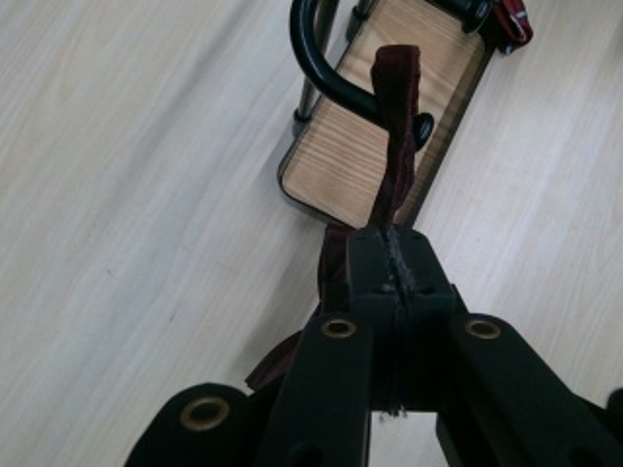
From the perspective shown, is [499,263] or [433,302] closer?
[433,302]

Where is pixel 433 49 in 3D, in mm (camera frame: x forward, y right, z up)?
(324, 96, 144)

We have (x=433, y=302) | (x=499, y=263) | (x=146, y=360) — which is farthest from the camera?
(x=499, y=263)

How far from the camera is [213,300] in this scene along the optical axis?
300 millimetres

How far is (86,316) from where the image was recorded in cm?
29.5

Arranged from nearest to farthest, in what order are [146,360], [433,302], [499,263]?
[433,302]
[146,360]
[499,263]

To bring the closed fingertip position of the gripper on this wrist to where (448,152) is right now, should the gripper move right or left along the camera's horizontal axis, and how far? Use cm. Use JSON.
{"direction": "right", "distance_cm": 8.9}

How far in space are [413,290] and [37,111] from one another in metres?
0.326

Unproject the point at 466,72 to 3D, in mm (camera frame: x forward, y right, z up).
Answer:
(324, 122, 127)

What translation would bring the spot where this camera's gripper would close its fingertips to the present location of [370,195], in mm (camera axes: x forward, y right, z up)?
(193, 25, 35)

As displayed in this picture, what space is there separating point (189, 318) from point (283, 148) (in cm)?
13.8

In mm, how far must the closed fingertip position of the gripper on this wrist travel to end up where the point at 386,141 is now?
217

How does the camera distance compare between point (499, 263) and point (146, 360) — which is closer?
point (146, 360)

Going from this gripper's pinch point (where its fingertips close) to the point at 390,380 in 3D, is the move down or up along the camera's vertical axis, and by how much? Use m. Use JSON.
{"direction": "down", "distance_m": 0.021}

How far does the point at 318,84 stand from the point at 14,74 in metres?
0.287

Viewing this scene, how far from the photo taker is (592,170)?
330 millimetres

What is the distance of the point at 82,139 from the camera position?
0.310m

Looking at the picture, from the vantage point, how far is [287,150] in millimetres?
317

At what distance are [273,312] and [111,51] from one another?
224mm

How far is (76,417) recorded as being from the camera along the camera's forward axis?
0.942ft

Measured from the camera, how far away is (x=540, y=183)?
12.81 inches

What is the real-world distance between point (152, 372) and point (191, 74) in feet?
0.701

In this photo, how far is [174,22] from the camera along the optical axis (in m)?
0.326

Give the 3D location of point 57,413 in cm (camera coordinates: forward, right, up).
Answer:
(28.7, -16.4, -11.7)

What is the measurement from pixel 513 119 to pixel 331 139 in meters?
0.153

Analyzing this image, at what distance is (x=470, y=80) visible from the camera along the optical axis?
0.323m

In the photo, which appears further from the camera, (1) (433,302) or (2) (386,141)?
(2) (386,141)
